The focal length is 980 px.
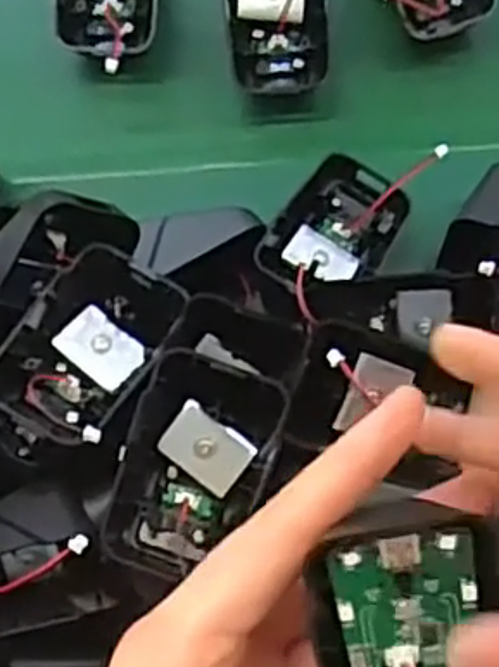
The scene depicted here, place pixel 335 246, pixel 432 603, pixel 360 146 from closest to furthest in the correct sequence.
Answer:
pixel 432 603, pixel 335 246, pixel 360 146

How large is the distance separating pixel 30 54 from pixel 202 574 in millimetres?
317

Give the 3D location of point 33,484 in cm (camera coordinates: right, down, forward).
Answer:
(-7.2, 5.1, 32.7)

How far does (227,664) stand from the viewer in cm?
21.6

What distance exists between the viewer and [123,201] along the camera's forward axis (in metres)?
0.44

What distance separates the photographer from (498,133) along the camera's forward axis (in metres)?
0.45

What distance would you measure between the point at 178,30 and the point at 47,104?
0.07 m

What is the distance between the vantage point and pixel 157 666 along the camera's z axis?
213 mm

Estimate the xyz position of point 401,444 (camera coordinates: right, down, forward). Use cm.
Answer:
(3.6, 2.6, 23.0)

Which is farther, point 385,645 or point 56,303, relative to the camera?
point 56,303

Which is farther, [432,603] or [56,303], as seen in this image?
[56,303]

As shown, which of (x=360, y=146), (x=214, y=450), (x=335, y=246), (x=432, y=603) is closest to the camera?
(x=432, y=603)

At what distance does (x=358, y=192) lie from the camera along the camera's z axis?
410 mm

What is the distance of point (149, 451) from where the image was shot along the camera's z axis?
317mm

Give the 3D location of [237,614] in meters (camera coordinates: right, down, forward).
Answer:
(-0.003, 0.063, 0.216)

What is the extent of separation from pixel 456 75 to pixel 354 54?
0.05 meters

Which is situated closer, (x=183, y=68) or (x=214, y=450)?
(x=214, y=450)

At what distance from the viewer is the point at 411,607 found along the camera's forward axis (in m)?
0.21

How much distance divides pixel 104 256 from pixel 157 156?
114 mm

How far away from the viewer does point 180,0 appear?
0.47 metres

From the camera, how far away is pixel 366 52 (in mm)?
458

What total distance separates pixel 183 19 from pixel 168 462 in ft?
0.77

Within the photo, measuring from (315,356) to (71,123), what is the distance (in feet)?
0.65
